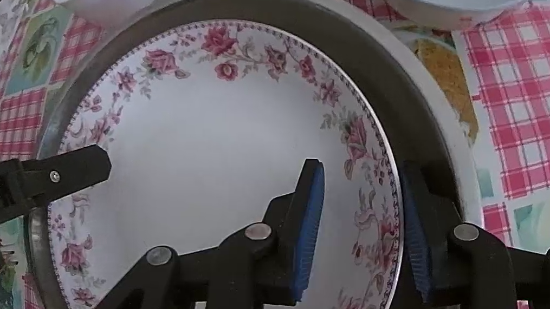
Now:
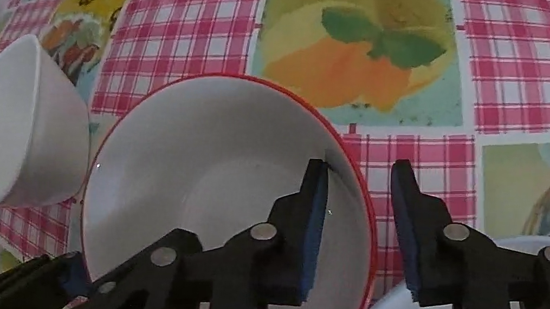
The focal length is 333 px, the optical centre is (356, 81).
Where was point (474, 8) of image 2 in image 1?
out of view
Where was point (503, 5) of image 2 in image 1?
out of view
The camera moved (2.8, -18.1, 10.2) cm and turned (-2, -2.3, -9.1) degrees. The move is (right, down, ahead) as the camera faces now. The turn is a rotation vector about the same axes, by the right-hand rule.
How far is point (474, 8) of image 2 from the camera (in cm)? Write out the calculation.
In image 1: out of view, so can't triangulate
Estimated depth ≈ 19.0 cm
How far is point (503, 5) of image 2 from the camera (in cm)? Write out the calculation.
In image 1: out of view, so can't triangulate
Estimated depth ≈ 19.2 cm
